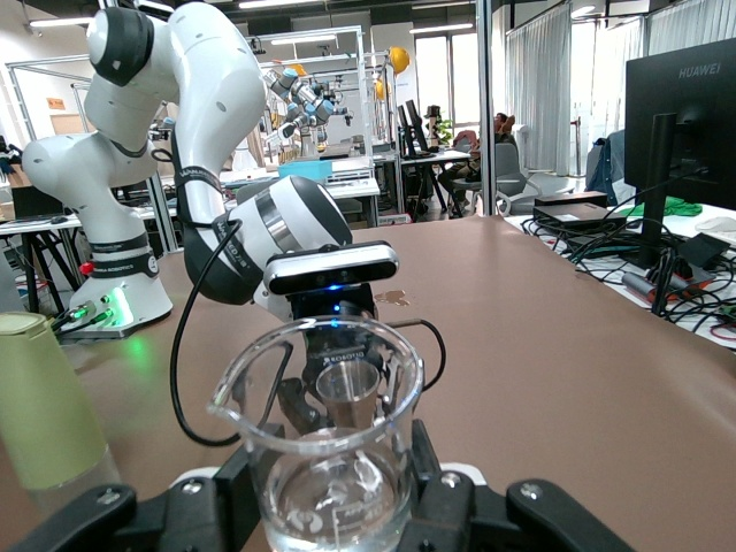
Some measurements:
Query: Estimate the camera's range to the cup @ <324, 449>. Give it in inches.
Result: 4.1 inches
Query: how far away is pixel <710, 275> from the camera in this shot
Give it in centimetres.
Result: 84.3 centimetres
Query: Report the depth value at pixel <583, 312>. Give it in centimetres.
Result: 81.2 centimetres
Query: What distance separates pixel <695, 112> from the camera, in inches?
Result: 36.3 inches
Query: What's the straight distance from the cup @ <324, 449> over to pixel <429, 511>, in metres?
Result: 0.028 metres
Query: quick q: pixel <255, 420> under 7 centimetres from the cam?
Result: no
